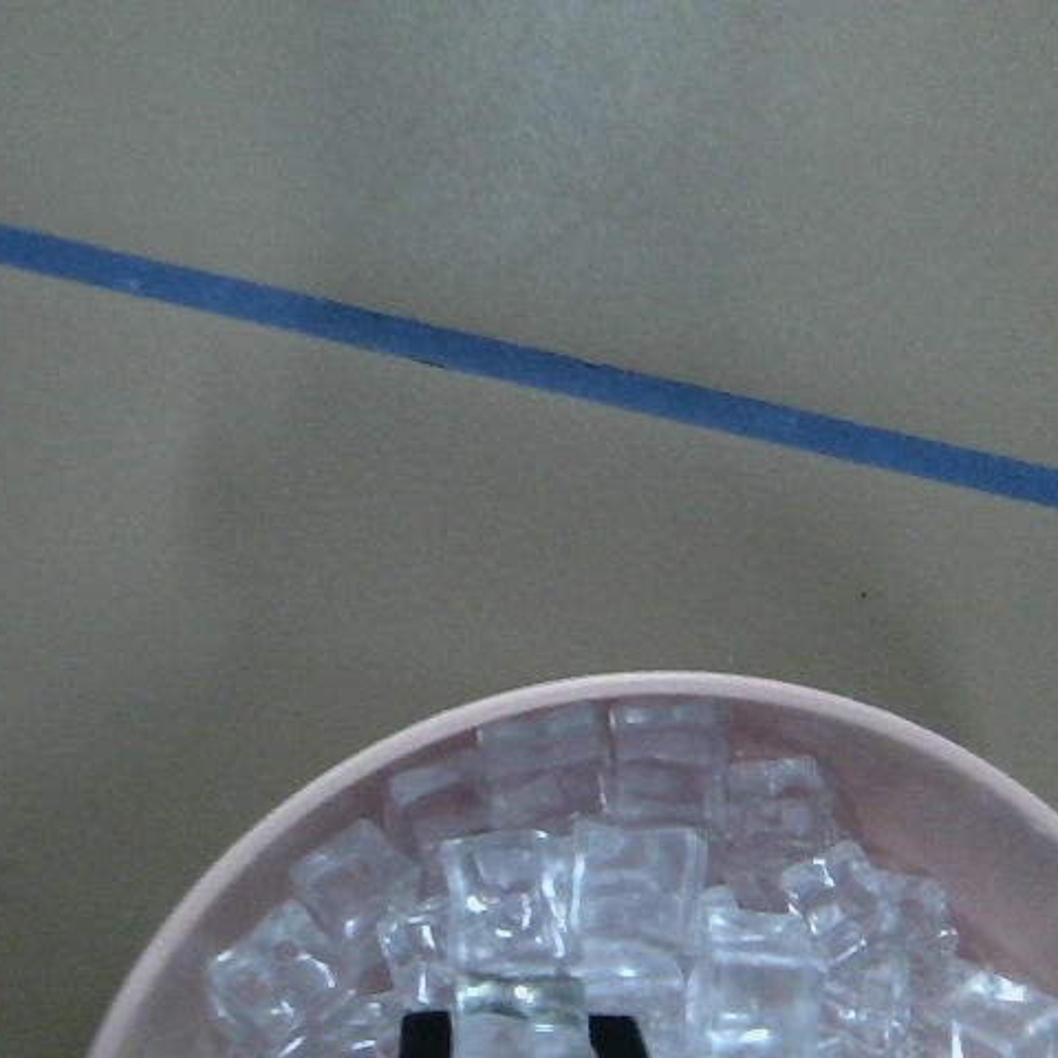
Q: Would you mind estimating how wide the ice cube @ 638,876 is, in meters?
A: 0.026 m
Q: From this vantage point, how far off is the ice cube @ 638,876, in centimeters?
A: 20.1 cm
